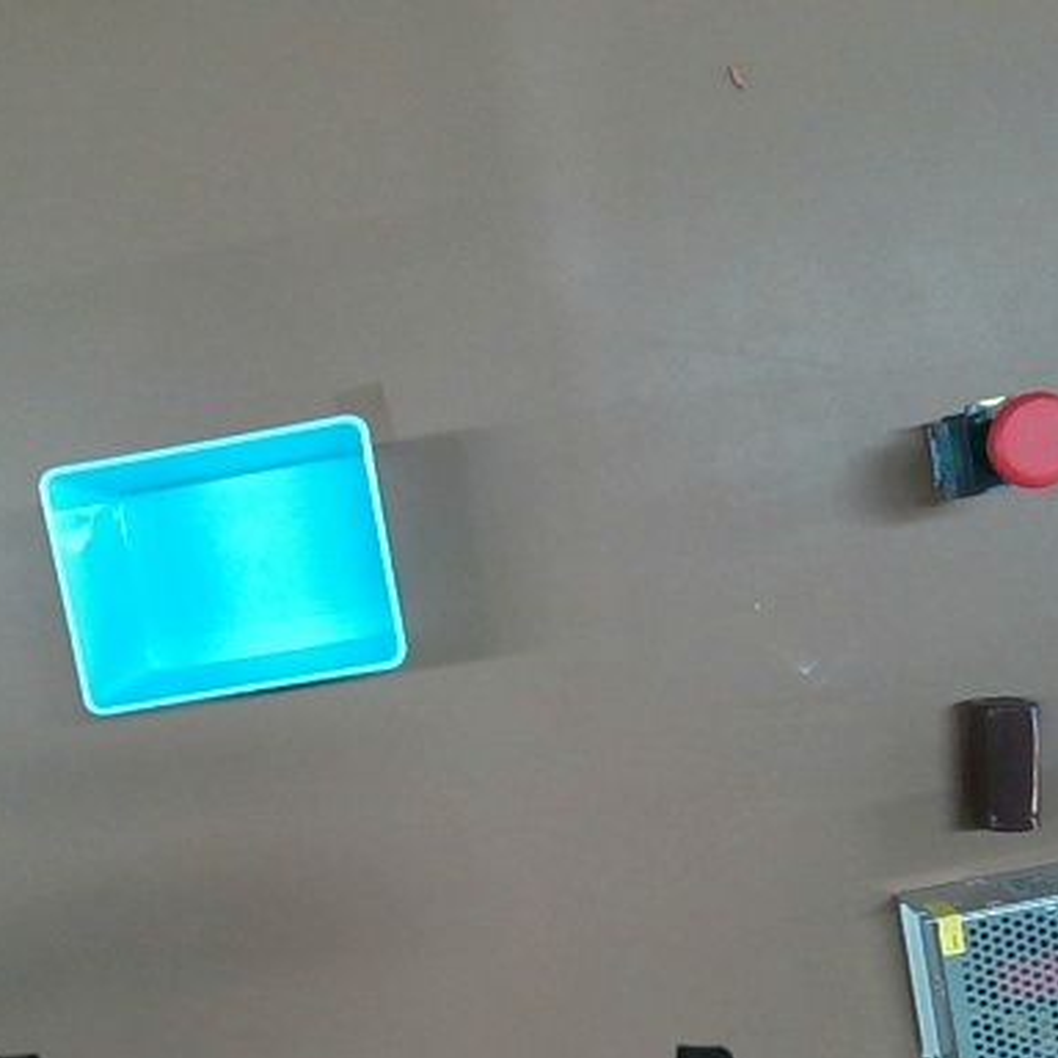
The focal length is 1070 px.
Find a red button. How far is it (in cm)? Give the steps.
Position in the image: (1040, 433)
Edges: (1037, 392), (1037, 486)
Span in the image = 486 − 392 = 94 px
True span ≈ 3.8 cm
Depth = focal length × true span ÷ span in the image = 1070 × 3.8 ÷ 94 = 43.3 cm
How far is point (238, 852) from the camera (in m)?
0.545
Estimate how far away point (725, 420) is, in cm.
50.9
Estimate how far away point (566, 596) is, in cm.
52.2
